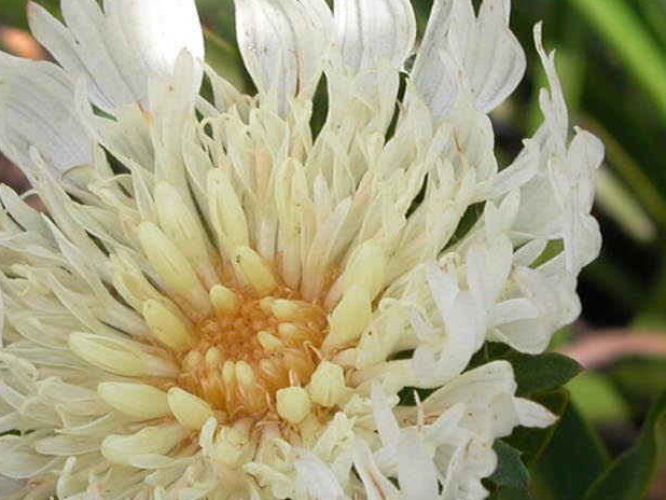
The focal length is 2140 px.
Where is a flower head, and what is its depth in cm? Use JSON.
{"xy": [210, 293], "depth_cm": 18.1}
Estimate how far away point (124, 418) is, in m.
0.18
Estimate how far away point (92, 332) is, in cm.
17.9
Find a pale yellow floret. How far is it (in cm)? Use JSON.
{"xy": [119, 356], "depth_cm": 17.7}
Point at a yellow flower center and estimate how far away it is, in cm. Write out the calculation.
Position in the image: (254, 352)
Edge pixels: (186, 390), (324, 311)
Size in the image = sqrt((324 - 186)**2 + (390 - 311)**2) = 159 px
Physical size ~ 1.3 cm
Depth = focal length * physical size / size in the image = 2140 * 1.3 / 159 = 17.5 cm
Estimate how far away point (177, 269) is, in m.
0.18
